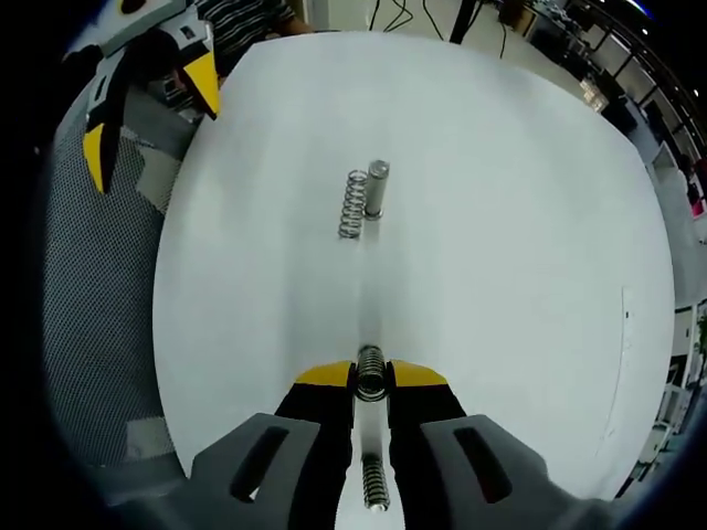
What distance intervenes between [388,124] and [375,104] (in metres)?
0.034

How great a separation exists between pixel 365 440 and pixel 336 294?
0.113 metres

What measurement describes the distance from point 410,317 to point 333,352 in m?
0.059

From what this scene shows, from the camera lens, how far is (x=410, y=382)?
85 mm

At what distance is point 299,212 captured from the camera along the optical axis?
0.173 m

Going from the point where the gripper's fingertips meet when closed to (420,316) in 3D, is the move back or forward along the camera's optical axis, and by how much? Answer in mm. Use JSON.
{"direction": "forward", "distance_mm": 33}

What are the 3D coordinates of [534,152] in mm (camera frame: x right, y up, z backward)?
(206, 130, -203)

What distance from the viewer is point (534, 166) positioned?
0.648ft

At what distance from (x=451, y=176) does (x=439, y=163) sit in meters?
0.016

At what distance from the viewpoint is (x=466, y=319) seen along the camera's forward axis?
0.519ft

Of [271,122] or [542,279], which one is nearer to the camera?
[542,279]

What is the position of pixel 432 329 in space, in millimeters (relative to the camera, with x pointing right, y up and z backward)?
(50, -49, -156)

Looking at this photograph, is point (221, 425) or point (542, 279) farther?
point (542, 279)

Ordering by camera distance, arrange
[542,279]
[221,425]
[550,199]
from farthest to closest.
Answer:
[550,199] > [542,279] > [221,425]

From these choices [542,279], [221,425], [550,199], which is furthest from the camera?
[550,199]

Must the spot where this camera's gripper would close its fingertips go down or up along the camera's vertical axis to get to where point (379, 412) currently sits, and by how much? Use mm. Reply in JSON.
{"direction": "down", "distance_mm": 46}

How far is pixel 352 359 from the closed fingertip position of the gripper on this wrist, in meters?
0.027

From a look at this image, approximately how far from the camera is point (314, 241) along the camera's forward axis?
0.168 meters

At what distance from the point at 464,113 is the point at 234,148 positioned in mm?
250

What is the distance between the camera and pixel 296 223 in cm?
17.1

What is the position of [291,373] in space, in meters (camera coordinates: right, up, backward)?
(-0.050, -0.080, -0.145)

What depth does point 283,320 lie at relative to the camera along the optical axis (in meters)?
0.154

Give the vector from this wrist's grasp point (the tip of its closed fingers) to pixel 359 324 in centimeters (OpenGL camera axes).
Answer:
(-0.6, 1.8, -3.0)

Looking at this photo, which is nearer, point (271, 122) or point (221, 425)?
point (221, 425)

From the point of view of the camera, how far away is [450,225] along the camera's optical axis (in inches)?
6.87

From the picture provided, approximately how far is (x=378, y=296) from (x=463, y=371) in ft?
0.287

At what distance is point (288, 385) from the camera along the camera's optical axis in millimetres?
143
